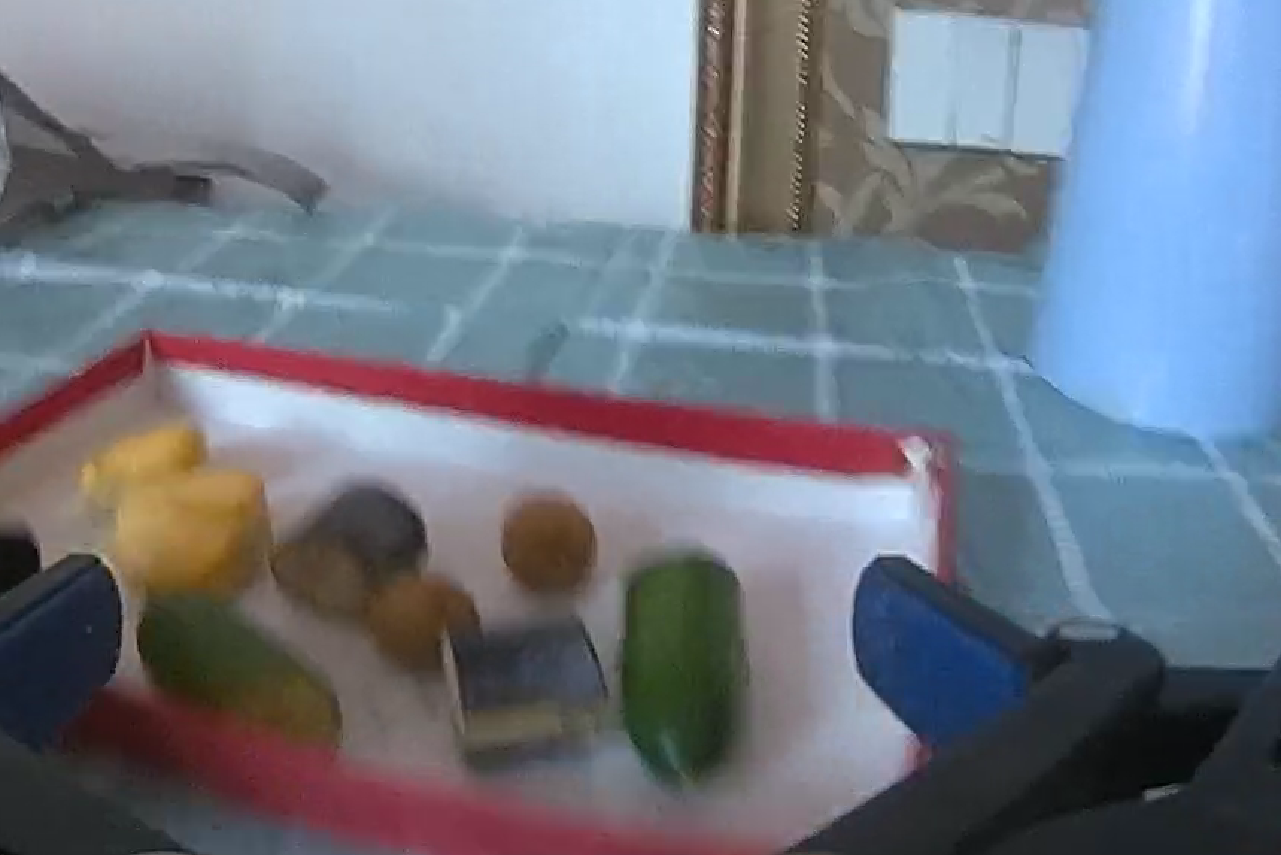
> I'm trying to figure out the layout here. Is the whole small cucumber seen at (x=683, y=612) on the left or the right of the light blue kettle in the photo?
left
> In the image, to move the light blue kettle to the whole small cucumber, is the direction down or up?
down
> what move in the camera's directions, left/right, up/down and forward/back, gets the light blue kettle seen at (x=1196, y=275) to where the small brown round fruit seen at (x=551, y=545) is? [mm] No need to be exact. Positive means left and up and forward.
286, -84, -78
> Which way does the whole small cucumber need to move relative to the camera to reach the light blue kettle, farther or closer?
farther
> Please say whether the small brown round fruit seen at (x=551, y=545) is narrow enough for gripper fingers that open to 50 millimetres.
Yep
